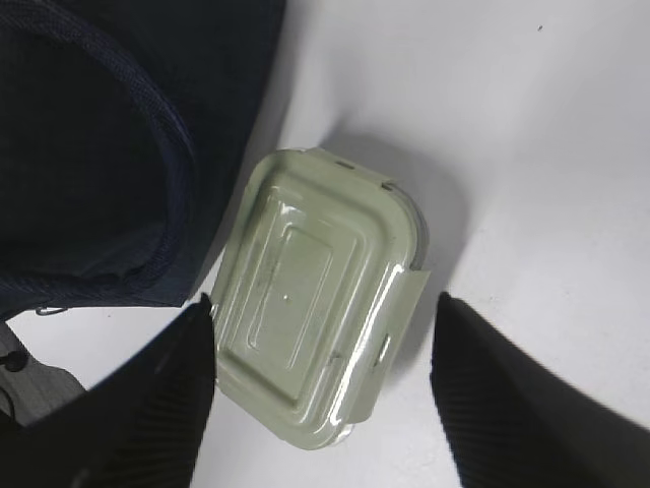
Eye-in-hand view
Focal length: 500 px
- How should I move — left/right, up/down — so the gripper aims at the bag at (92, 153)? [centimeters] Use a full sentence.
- The end effector points straight at the bag after shifting 10.0 centimeters left and 1.0 centimeters up.
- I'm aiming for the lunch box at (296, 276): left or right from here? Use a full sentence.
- With respect to the fingers, the lunch box is located on the left.
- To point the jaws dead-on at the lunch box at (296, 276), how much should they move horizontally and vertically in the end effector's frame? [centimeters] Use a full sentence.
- In gripper coordinates, pointing the fingers straight at the lunch box at (296, 276) calls for a shift of 1.1 centimeters left and 5.5 centimeters down.
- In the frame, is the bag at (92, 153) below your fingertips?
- No.
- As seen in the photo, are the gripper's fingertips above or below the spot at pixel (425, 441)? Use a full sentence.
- The gripper's fingertips appear above the spot at pixel (425, 441) in the photo.
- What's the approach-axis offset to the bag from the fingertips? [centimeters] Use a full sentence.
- Along where the gripper points, the separation between its tips and the bag is 12.1 centimeters.
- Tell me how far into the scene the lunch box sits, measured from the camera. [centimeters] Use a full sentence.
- In this image, the depth of the lunch box is roughly 25.4 centimeters.
